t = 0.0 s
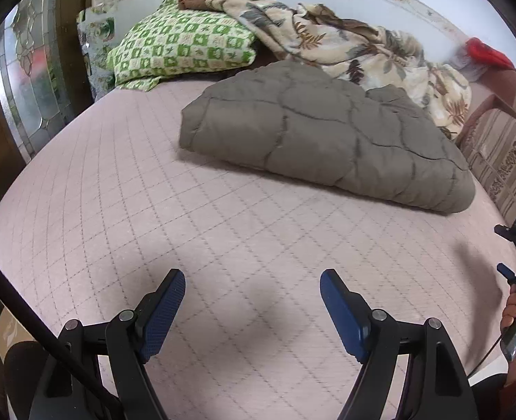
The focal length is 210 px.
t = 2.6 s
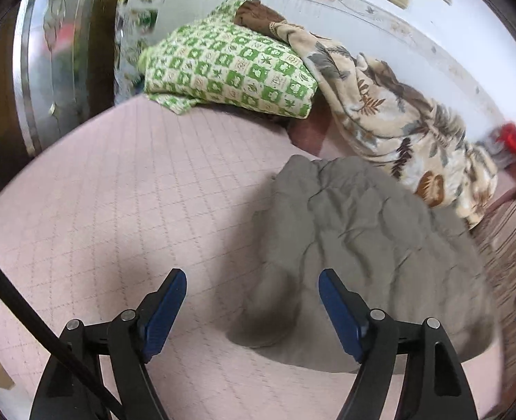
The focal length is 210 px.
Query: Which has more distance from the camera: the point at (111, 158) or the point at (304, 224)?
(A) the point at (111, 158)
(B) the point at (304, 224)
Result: A
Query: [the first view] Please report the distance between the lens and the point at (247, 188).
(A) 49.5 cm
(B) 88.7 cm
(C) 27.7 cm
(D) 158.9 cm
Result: C
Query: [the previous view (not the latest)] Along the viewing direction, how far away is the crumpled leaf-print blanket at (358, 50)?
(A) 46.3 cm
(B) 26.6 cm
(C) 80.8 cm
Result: A
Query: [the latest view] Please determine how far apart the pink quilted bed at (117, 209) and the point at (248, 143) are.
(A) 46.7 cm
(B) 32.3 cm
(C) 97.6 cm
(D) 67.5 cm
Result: B
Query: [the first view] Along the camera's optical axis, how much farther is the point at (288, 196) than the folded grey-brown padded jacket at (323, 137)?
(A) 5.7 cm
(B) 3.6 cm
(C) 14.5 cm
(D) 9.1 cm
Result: B
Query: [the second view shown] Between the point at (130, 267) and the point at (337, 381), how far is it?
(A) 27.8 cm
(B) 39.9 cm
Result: A
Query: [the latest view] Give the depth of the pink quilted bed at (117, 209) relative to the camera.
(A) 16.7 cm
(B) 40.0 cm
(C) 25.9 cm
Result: C
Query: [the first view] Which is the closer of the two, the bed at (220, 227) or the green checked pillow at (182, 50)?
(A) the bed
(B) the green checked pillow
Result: A
